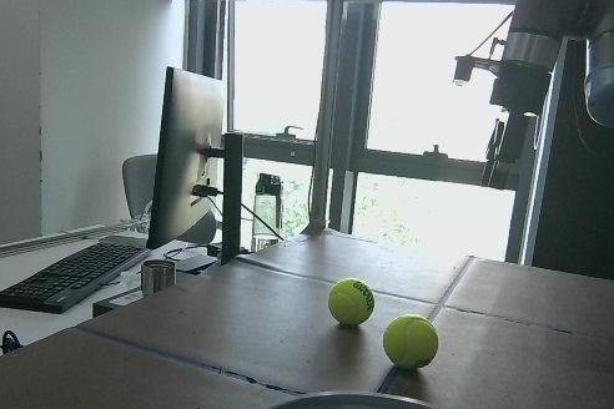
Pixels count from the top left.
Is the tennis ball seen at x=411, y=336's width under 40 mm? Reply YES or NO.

NO.

